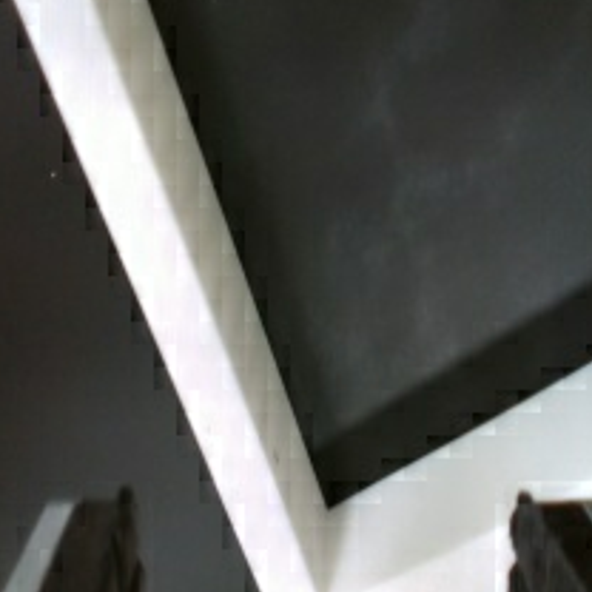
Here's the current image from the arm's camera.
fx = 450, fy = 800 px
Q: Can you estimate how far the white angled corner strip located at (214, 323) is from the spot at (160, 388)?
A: 5.4 cm
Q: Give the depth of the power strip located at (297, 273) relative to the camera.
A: I can't find the power strip in this picture.
